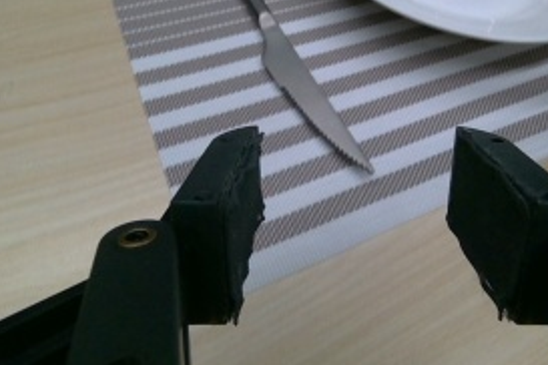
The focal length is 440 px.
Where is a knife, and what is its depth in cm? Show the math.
Location: (292, 71)
Edges: (265, 67), (294, 48)
Span in the image = √((294 - 265)² + (67 - 48)²) = 35 px
True span ≈ 2.1 cm
Distance from the camera = focal length · true span / span in the image = 440 · 2.1 / 35 = 26.4 cm
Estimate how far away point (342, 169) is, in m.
0.217
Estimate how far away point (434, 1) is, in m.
0.297
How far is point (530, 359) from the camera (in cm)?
17.2
